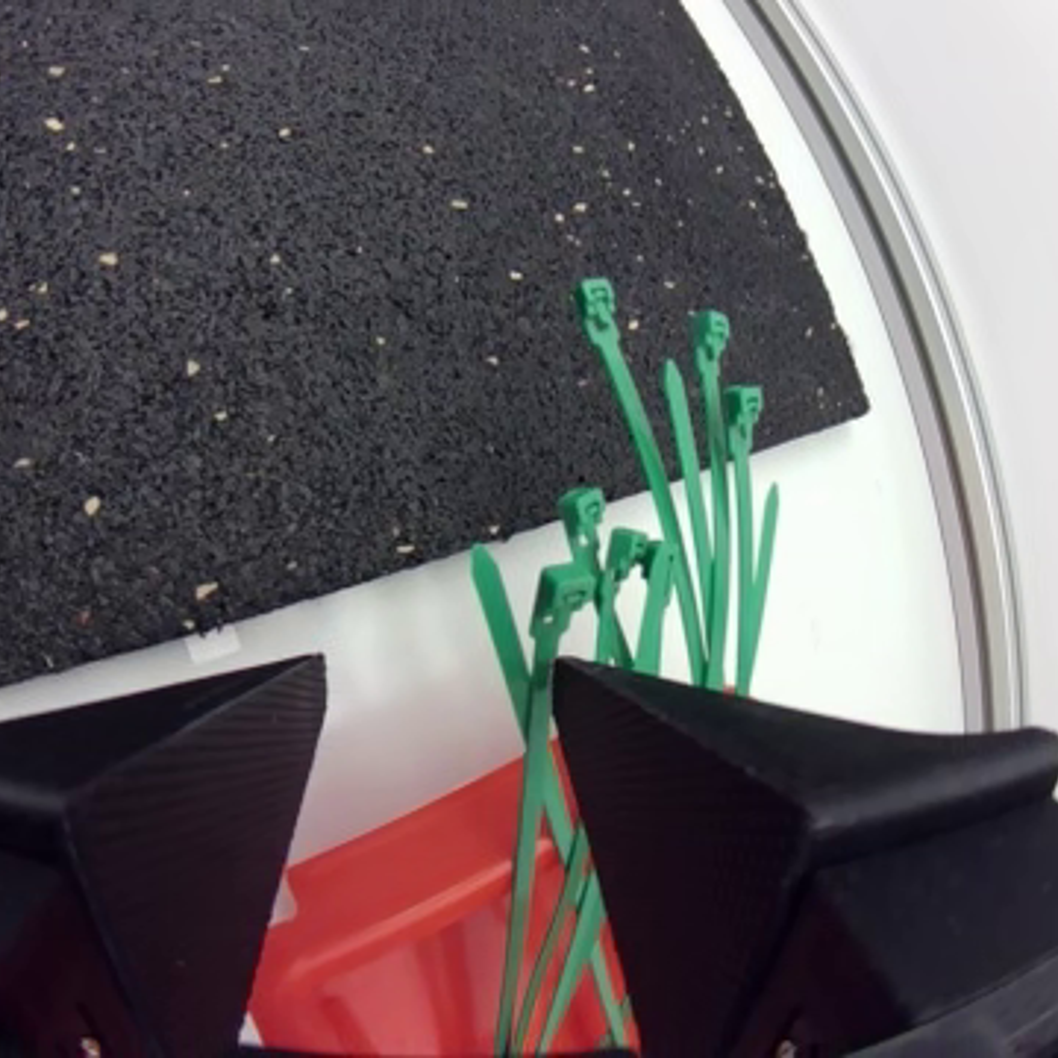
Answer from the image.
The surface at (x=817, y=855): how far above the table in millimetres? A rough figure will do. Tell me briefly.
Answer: It's 158 mm up.
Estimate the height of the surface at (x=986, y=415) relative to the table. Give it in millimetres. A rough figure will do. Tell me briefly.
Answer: It's 38 mm up.
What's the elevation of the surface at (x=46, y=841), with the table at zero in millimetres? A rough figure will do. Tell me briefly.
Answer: It's 134 mm up.
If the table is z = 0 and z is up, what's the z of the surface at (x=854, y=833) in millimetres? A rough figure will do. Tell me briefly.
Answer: Its height is 160 mm.
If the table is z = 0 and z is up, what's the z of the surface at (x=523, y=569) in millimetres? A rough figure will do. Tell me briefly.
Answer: It's 0 mm up.
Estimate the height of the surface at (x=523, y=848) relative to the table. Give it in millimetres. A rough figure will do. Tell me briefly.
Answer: Its height is 70 mm.
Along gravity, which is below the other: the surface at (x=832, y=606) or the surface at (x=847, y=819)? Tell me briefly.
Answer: It's the surface at (x=832, y=606).
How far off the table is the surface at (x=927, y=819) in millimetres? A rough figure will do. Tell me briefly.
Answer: Its height is 163 mm.
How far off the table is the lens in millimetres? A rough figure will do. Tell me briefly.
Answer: The camera is at 192 mm.
